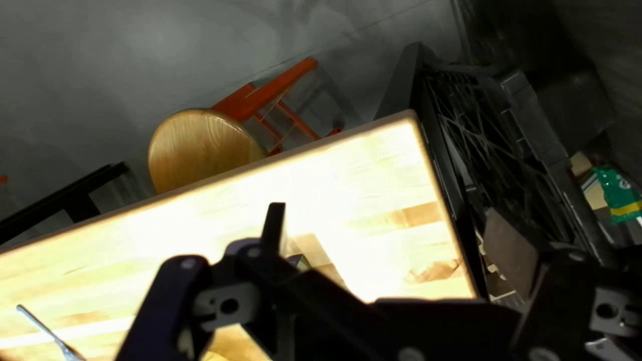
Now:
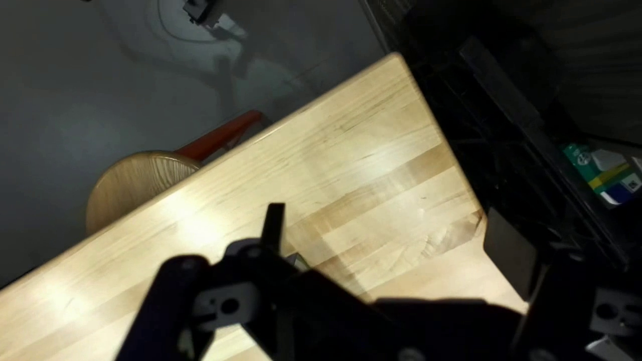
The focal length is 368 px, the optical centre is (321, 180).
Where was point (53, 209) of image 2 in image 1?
[124, 119]
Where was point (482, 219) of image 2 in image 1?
[460, 265]
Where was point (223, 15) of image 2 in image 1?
out of view
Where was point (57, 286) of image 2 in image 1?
[122, 235]
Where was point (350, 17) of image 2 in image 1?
out of view
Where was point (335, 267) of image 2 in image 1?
[331, 272]
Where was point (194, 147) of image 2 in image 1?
[245, 105]
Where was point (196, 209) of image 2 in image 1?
[228, 206]
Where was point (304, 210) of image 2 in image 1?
[313, 226]
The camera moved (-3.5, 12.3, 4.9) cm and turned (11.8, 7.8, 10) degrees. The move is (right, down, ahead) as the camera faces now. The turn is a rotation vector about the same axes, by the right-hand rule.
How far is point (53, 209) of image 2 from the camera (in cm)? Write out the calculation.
Match in image 1: (124, 119)
Lens distortion: small
With the camera's turn undone = (124, 119) rotated by (-11.8, -7.8, -10) degrees = (53, 236)
Shift in y = 236 − 209 = 27 px
Pixels from centre = 236 − 180 = 56 px
Depth = (focal length × move down − pixels from centre × move ahead) ÷ shift = (368 × 12.3 − 56 × 4.9) ÷ 27 = (4526.4 − 274.4) ÷ 27 = 4252 ÷ 27 = 157.5 cm
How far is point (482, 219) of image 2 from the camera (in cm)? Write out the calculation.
Match in image 1: (460, 265)
Lens distortion: small
With the camera's turn undone = (460, 265) rotated by (-11.8, -7.8, -10) degrees = (432, 321)
Shift in y = 321 − 219 = 102 px
Pixels from centre = 321 − 180 = 141 px
Depth = (focal length × move down − pixels from centre × move ahead) ÷ shift = (368 × 12.3 − 141 × 4.9) ÷ 102 = (4526.4 − 690.9) ÷ 102 = 3835.5 ÷ 102 = 37.6 cm
